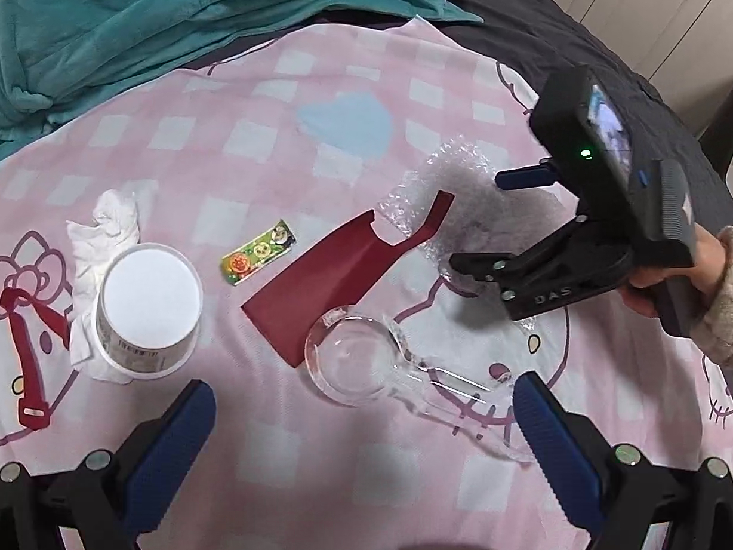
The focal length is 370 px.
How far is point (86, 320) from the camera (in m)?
0.168
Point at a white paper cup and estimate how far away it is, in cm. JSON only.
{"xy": [148, 308], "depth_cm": 14.9}
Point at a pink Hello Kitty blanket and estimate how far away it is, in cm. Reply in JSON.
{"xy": [282, 478], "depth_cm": 17.9}
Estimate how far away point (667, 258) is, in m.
0.148
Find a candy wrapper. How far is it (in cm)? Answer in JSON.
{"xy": [258, 258], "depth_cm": 22.8}
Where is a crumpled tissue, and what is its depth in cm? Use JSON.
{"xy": [109, 221], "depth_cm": 19.0}
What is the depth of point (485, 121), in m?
0.343
